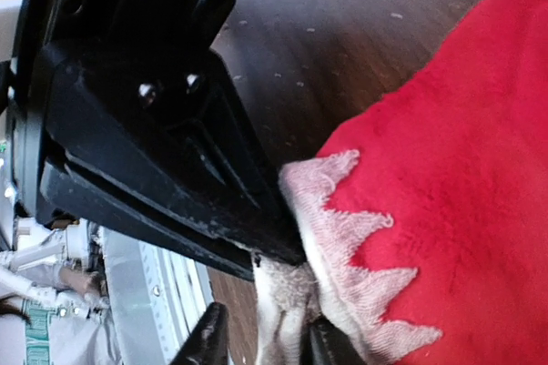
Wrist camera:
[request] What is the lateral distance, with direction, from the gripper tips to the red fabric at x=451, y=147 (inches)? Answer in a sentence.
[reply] The horizontal offset in the image from the tool tip to the red fabric is 1.6 in right.
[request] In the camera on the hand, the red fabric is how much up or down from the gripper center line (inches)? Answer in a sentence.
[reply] The vertical component of the red fabric's offset from the gripper axis, in the wrist image, is 2.5 in up.
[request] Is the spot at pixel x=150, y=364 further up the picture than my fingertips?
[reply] No.
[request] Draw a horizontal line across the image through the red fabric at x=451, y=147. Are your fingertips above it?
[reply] No.
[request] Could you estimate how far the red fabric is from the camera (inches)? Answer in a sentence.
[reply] The estimated depth of the red fabric from the camera is 2.3 in.
